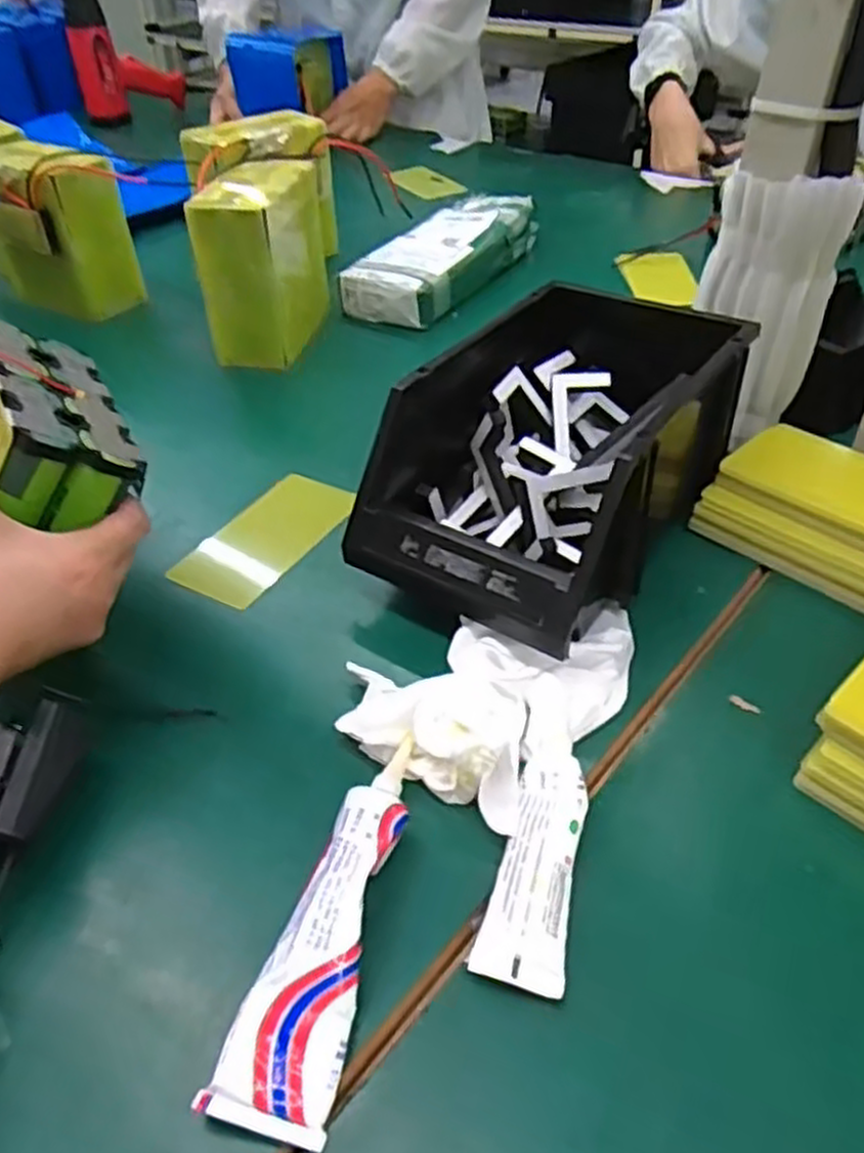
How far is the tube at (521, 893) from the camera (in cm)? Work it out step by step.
Opposite edges: (568, 755), (528, 994)
Actual size ~ 11.0 cm
Apparent size = sqrt((568 - 528)**2 + (994 - 755)**2) = 242 px
Focal length ~ 820 px
Distance = focal length * actual size / apparent size = 820 * 11.0 / 242 = 37.3 cm
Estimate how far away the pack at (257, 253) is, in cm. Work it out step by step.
Opposite edges: (248, 162), (271, 370)
Actual size ~ 19.9 cm
Apparent size = sqrt((271 - 248)**2 + (370 - 162)**2) = 209 px
Distance = focal length * actual size / apparent size = 820 * 19.9 / 209 = 78.1 cm
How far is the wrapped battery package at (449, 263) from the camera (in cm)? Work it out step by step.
Opposite edges: (345, 315), (532, 198)
Actual size ~ 24.4 cm
Apparent size = sqrt((532 - 345)**2 + (315 - 198)**2) = 221 px
Distance = focal length * actual size / apparent size = 820 * 24.4 / 221 = 90.5 cm
